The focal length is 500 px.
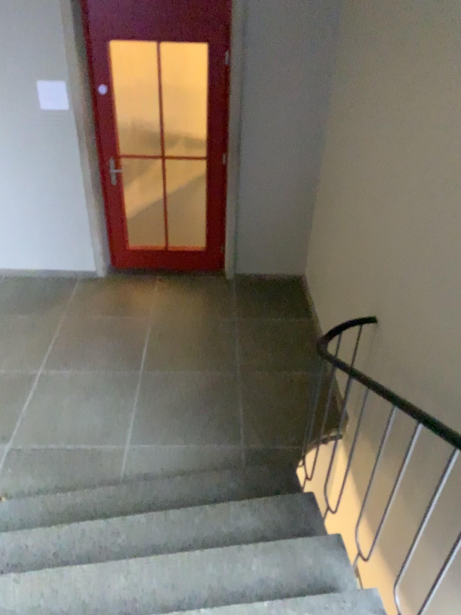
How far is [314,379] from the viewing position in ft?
9.37

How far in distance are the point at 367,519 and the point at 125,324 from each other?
8.46 feet

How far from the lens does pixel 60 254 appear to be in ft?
15.2

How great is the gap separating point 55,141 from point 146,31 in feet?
3.65

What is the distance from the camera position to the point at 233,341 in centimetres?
407

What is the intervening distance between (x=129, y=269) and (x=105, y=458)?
221 centimetres

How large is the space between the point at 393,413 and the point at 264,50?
280cm

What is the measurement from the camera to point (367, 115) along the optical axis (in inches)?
116

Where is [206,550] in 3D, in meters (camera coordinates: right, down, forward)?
(-0.10, 1.09, 2.19)

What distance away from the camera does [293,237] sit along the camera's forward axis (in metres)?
4.64

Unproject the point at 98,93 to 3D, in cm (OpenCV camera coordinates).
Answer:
(-105, -166, 403)

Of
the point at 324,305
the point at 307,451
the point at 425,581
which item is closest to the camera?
the point at 425,581

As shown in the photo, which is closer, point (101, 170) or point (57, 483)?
point (57, 483)

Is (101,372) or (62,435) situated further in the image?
(101,372)

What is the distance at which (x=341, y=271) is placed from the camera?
11.6 feet

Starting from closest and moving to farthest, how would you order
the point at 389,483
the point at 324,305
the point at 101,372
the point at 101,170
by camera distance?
1. the point at 389,483
2. the point at 101,372
3. the point at 324,305
4. the point at 101,170

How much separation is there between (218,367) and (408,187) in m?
2.02

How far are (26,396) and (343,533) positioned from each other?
2.28m

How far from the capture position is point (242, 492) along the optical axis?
2.71m

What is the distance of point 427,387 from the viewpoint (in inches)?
83.7

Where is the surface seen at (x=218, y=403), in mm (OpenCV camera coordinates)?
(-77, 716, 3502)

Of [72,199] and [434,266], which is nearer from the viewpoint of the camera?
[434,266]

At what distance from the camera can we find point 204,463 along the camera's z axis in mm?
3025
